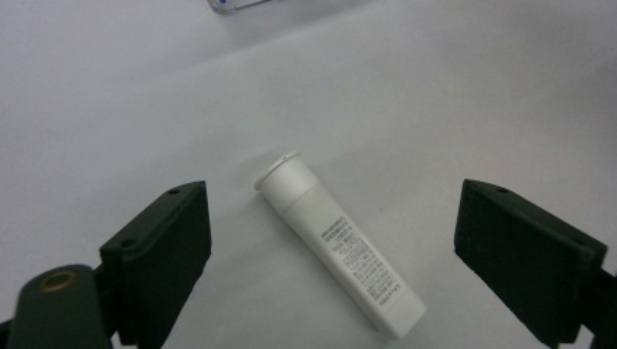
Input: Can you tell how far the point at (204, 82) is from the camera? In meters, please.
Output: 0.172 m
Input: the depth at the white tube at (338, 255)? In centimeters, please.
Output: 13.0 cm
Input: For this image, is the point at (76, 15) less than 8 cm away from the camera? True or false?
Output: false
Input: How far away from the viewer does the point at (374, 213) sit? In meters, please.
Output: 0.162 m
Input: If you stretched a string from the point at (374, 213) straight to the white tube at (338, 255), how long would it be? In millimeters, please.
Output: 41 mm
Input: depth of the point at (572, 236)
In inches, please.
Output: 2.6 in
